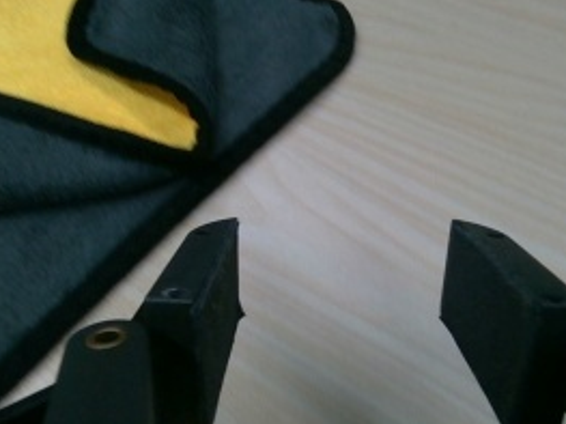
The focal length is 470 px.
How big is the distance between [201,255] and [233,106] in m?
0.126

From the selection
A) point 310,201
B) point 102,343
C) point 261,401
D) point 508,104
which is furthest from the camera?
point 508,104

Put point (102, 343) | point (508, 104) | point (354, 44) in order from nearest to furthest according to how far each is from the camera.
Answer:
point (102, 343)
point (508, 104)
point (354, 44)

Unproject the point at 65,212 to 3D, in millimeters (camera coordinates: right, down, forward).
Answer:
(-79, 0, 172)

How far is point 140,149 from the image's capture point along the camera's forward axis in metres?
0.177

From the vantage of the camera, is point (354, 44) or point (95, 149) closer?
point (95, 149)

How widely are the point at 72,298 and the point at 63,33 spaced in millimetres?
144

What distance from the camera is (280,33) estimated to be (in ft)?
0.754

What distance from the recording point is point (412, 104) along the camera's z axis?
0.204 meters

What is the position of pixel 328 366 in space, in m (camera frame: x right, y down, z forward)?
(0.014, 0.047, 0.140)

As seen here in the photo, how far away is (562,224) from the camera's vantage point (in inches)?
6.53

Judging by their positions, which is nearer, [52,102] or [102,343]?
[102,343]

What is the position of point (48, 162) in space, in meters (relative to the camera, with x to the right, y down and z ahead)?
(-0.088, -0.019, 0.179)

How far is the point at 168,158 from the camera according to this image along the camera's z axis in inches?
6.95

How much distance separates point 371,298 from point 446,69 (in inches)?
4.87

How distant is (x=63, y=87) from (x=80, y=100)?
13 mm

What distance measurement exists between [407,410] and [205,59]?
169mm

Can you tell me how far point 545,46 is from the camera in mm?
224

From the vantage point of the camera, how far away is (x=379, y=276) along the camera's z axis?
0.515 ft

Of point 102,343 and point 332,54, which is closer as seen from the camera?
point 102,343

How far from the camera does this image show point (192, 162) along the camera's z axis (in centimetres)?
17.8

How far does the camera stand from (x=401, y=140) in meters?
0.192

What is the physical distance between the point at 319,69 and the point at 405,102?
1.63 inches
